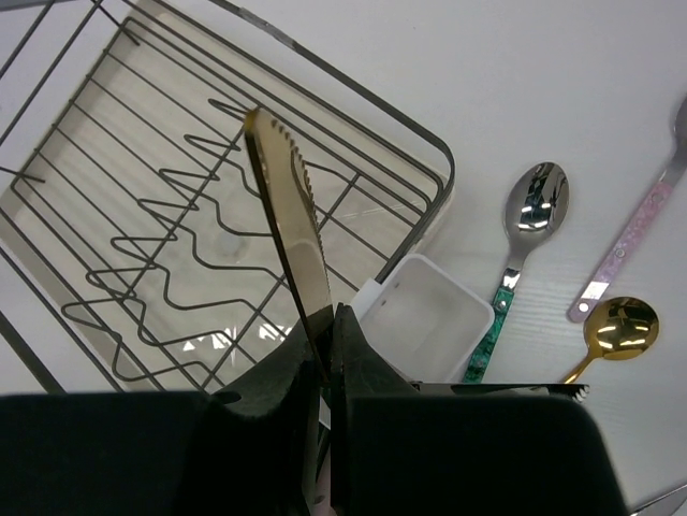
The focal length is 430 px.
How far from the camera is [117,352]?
371mm

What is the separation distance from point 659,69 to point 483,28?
138mm

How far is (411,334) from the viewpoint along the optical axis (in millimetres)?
336

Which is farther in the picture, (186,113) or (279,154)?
(186,113)

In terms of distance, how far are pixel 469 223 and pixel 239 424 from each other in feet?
1.045

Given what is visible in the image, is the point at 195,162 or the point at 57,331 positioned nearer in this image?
the point at 195,162

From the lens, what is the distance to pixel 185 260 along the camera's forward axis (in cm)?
36.7

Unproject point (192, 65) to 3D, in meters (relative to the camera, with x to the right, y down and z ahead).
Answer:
(-0.144, -0.184, 0.394)

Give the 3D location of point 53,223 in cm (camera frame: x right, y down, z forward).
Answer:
(-29.7, -3.9, 42.5)

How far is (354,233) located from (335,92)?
0.485ft

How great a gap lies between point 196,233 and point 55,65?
12.75 inches

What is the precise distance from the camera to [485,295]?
325 millimetres

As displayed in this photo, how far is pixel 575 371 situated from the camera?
298 mm

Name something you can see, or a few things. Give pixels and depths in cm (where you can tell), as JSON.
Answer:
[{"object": "gold knife", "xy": [287, 225], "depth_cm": 8.3}, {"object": "counter", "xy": [515, 76], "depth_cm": 34.5}, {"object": "white holder", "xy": [429, 318], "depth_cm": 33.4}, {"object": "gold spoon", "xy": [620, 323], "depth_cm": 28.2}, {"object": "black wire rack", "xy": [141, 182]}, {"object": "teal-handled spoon", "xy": [517, 255], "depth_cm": 31.9}]

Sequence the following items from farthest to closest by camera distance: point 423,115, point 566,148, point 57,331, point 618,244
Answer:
point 57,331
point 423,115
point 566,148
point 618,244

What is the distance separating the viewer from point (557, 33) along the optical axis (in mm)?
341

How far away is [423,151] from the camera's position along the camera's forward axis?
0.352 meters

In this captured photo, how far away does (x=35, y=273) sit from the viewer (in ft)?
1.475
